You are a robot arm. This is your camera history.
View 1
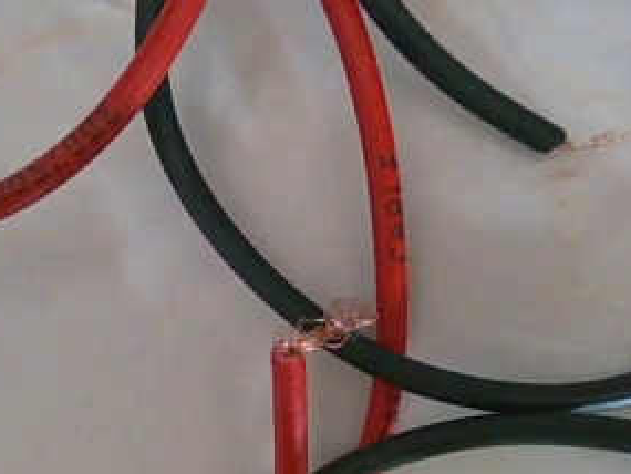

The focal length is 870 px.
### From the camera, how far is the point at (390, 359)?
9.0 cm, roughly.

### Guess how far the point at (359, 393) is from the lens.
Estimated at 9.3 cm.

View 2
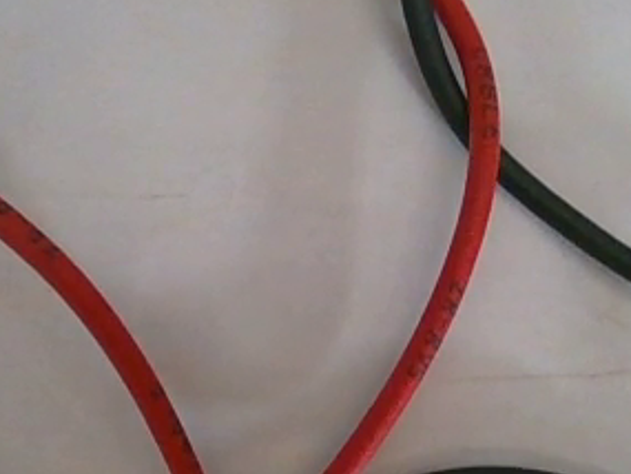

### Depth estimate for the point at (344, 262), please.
Somewhere near 9.9 cm.

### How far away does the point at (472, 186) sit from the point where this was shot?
Depth: 9.8 cm.

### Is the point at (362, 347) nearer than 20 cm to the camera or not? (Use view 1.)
Yes.

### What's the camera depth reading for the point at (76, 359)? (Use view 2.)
Maybe 9.5 cm.

